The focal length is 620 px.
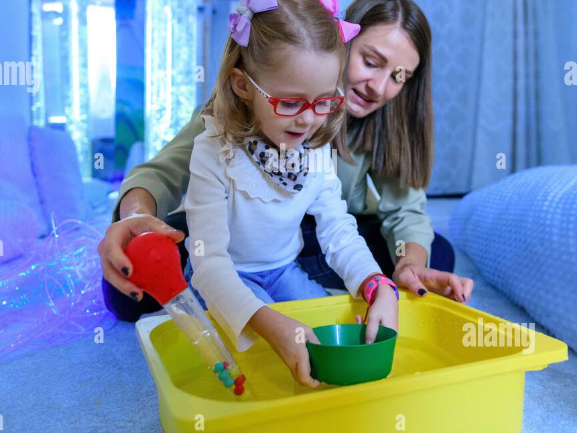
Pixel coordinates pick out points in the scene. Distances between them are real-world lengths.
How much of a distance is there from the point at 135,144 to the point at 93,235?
1732 millimetres

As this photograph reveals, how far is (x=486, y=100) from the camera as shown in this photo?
343 centimetres

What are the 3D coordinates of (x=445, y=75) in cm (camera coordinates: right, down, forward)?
(91, -82, 355)

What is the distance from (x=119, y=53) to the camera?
3.24 meters

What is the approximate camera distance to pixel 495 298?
146 centimetres

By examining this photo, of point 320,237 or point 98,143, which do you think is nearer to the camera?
point 320,237

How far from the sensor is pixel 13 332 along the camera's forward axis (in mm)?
1243

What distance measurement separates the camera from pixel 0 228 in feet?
5.59

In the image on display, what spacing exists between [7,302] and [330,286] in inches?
27.8

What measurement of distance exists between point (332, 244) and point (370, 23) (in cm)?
44

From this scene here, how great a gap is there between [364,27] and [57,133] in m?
1.55

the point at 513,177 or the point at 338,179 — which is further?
the point at 513,177

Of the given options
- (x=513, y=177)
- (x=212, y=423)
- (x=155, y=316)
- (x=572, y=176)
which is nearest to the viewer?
(x=212, y=423)

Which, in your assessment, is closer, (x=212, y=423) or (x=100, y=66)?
(x=212, y=423)

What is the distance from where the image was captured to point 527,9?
11.0ft

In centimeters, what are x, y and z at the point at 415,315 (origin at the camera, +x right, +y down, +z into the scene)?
(21, 16, 103)

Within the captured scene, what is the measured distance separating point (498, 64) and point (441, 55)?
13.1 inches

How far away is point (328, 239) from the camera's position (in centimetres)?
103

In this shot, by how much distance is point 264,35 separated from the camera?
2.81 feet

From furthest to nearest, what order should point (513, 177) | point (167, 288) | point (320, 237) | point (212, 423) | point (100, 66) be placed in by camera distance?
point (100, 66) > point (513, 177) > point (320, 237) > point (167, 288) > point (212, 423)

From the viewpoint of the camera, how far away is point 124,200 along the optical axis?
1.02 meters

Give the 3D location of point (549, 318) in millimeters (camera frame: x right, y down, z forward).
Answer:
(485, 189, 1155)

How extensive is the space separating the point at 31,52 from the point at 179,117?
0.94 metres
